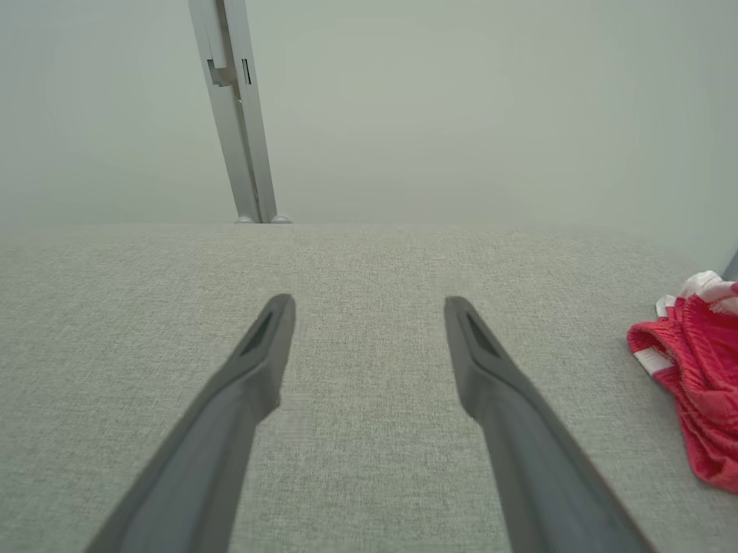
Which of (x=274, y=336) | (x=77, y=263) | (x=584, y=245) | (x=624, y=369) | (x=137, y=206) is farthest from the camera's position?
(x=137, y=206)

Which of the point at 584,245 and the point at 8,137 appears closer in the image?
the point at 584,245

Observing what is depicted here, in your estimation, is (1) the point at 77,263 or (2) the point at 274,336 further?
(1) the point at 77,263

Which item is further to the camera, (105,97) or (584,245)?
(105,97)

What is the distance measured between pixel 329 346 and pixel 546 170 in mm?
572

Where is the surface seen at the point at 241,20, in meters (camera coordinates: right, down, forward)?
(-0.184, -0.372, 0.535)

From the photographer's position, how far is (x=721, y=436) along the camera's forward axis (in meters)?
0.18

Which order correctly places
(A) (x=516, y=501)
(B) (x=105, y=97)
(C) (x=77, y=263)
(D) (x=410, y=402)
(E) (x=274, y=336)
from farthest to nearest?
(B) (x=105, y=97)
(C) (x=77, y=263)
(D) (x=410, y=402)
(E) (x=274, y=336)
(A) (x=516, y=501)

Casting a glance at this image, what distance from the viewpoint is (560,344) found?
0.836ft

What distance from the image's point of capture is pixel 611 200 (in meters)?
0.69

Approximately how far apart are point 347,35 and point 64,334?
0.52 m

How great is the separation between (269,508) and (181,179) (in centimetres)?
64.5

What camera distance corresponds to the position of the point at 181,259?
33.6 centimetres

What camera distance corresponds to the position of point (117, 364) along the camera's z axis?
23.2 centimetres

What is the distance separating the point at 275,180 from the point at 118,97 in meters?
0.28

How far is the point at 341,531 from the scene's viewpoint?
16.2 cm

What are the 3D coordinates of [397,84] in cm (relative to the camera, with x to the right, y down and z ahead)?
(4.4, -29.5, 58.0)

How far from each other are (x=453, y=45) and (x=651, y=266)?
407 millimetres

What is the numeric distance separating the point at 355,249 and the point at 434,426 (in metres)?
0.19

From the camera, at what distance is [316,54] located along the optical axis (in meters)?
0.56

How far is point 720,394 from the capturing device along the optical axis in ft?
0.60

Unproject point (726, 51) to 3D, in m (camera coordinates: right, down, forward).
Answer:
(0.538, -0.339, 0.559)

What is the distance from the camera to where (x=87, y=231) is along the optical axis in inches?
15.83
